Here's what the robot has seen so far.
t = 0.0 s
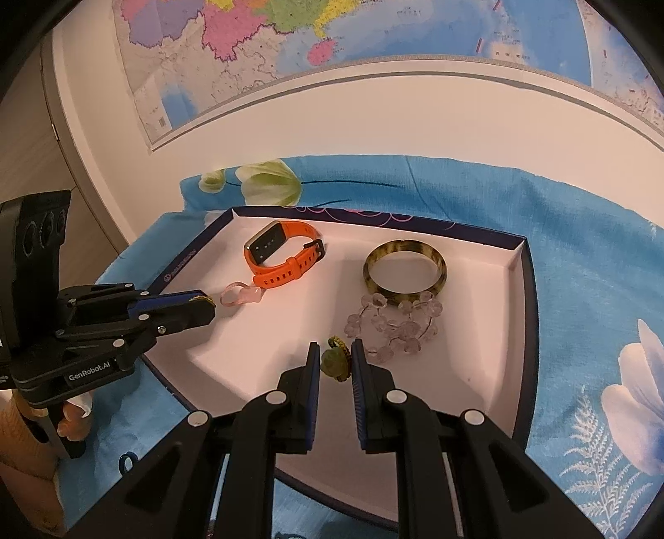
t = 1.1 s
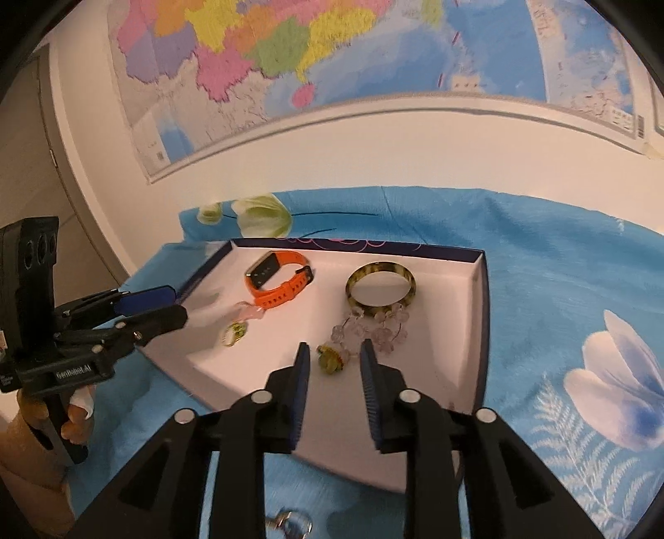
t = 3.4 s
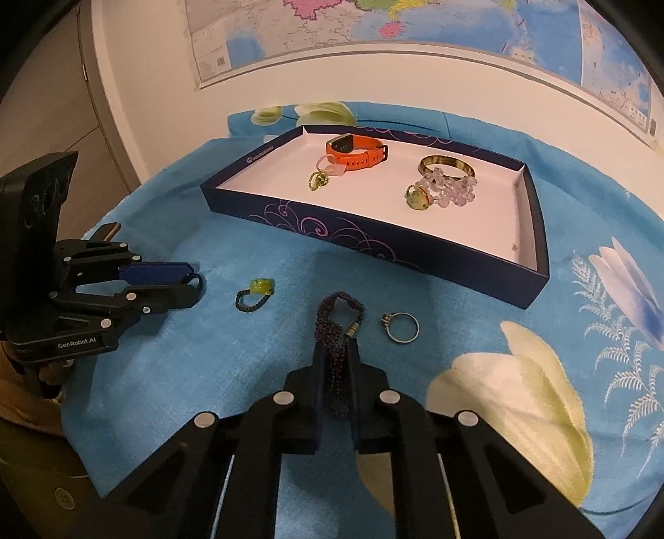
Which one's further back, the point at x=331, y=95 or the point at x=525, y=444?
The more distant is the point at x=331, y=95.
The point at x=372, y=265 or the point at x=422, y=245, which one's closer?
Should be the point at x=422, y=245.
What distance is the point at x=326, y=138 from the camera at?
30.7 centimetres.
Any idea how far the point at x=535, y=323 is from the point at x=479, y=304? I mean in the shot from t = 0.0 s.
The distance is about 5.0 centimetres.
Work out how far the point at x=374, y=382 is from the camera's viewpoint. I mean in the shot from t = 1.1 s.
The depth is 8.8 centimetres.
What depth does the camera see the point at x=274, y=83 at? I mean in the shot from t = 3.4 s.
It's 36.9 centimetres away.
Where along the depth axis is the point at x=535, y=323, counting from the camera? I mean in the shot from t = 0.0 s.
It's 10.2 centimetres away.
